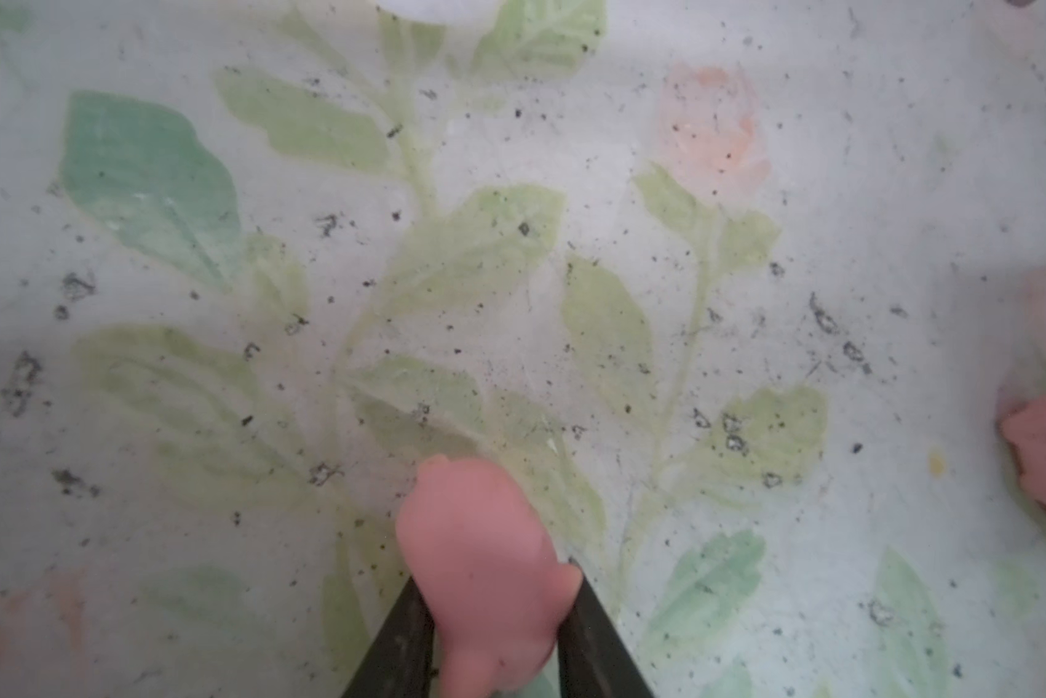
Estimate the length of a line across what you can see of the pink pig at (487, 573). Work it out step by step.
True size ~ 2.8 cm
Endpoints: (421, 592), (556, 554)
Size in the image = sqrt((556 - 421)**2 + (592 - 554)**2) = 140 px
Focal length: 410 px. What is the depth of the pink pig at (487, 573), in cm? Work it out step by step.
Depth = focal length * true size / size in the image = 410 * 2.8 / 140 = 8.2 cm
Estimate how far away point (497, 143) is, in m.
0.120
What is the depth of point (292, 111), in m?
0.109
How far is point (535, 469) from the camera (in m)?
0.110
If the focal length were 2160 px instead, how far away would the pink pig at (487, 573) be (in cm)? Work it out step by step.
Depth = focal length * true size / size in the image = 2160 * 2.8 / 140 = 43.2 cm
